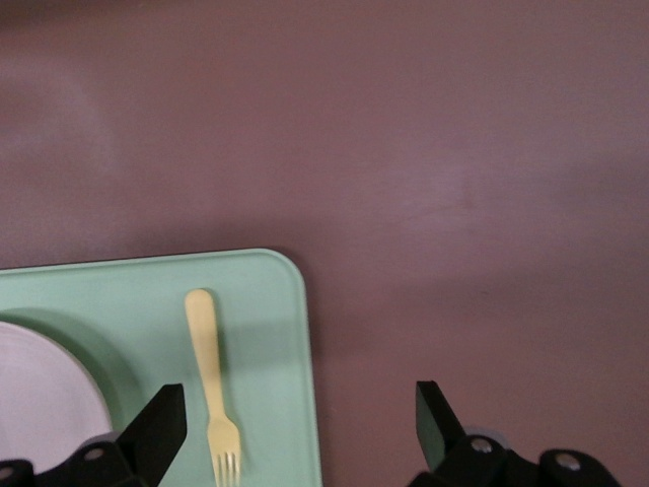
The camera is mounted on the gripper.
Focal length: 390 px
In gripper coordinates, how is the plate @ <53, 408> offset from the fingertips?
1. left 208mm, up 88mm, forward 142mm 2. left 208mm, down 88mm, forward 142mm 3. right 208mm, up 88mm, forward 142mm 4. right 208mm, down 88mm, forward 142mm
2.

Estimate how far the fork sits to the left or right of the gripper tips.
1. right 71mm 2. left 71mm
2.

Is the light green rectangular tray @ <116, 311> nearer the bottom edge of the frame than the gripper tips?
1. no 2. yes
1.

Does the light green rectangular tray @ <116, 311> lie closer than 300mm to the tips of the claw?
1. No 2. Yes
2.

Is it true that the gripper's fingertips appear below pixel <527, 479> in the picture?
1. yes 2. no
2.

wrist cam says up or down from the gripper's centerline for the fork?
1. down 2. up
1.

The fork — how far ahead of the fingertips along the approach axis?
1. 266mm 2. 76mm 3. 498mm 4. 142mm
4.

